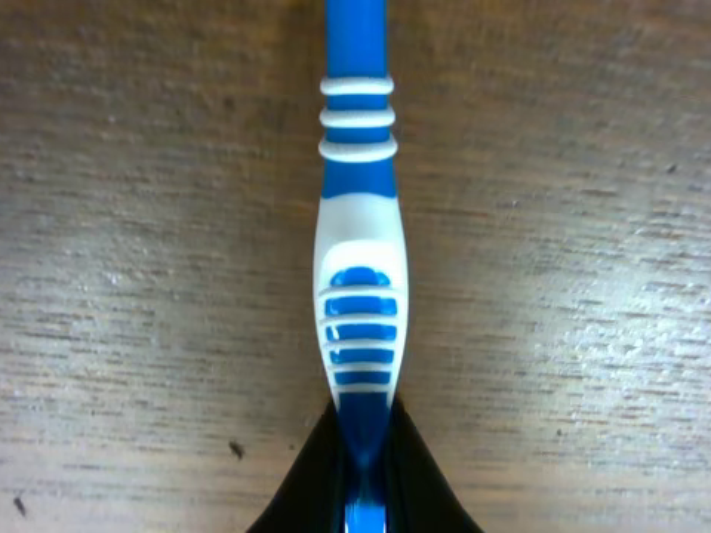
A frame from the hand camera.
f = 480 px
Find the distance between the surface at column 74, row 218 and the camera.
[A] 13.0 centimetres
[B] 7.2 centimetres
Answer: B
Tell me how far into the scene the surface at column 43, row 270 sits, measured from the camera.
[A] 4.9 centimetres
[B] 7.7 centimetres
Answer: B
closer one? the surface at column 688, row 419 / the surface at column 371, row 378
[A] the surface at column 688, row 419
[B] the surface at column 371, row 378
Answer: B
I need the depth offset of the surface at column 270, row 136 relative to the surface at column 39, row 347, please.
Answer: -2.2 centimetres
